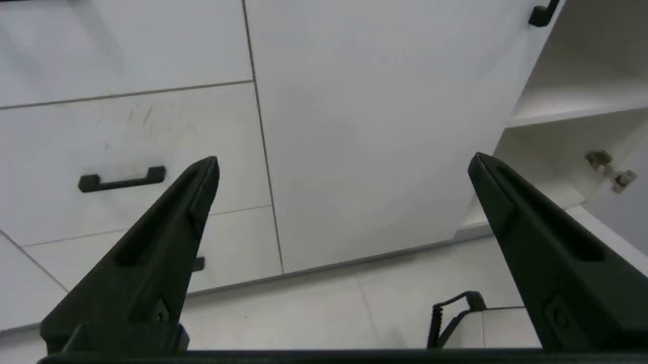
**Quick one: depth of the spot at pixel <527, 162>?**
34.5 inches.

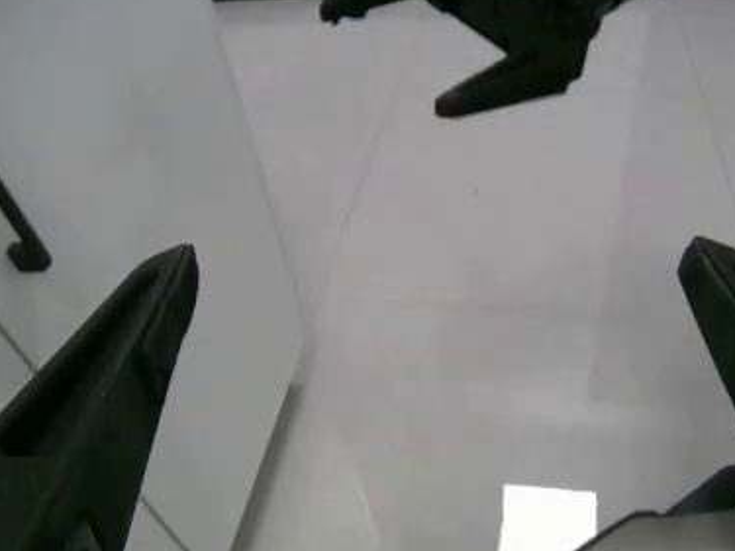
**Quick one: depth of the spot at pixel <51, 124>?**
19.6 inches.

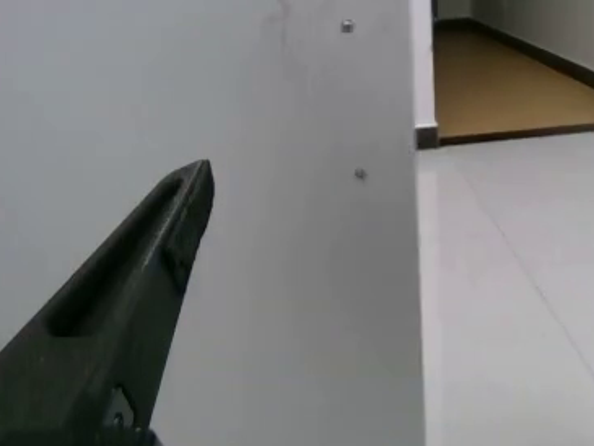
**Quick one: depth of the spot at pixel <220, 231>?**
13.8 inches.

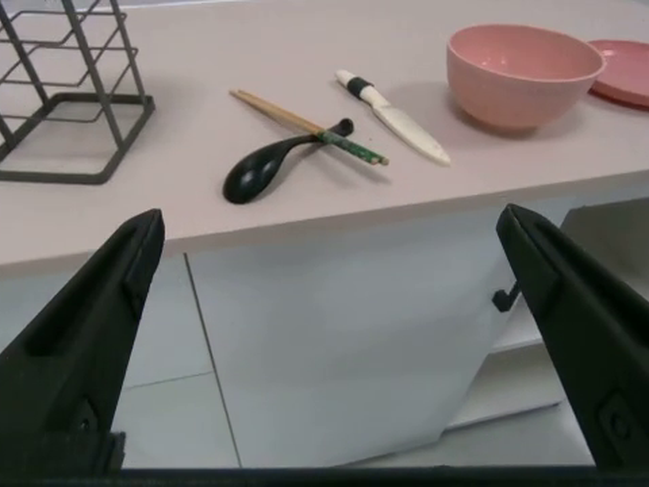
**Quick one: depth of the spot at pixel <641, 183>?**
17.1 inches.

